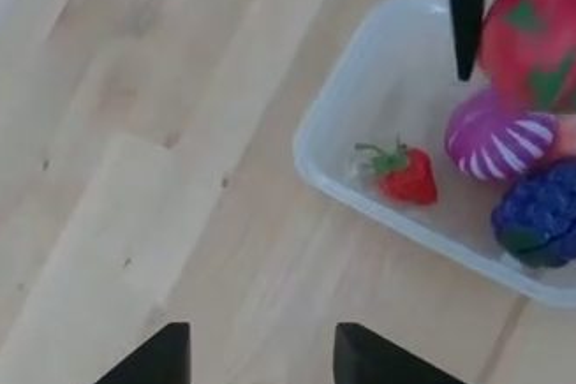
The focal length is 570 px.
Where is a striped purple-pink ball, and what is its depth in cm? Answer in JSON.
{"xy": [501, 134], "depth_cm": 29.4}
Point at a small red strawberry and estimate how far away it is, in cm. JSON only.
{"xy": [404, 168], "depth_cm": 32.1}
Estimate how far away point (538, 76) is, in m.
0.167
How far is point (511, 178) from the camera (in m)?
0.327
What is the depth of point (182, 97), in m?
0.398
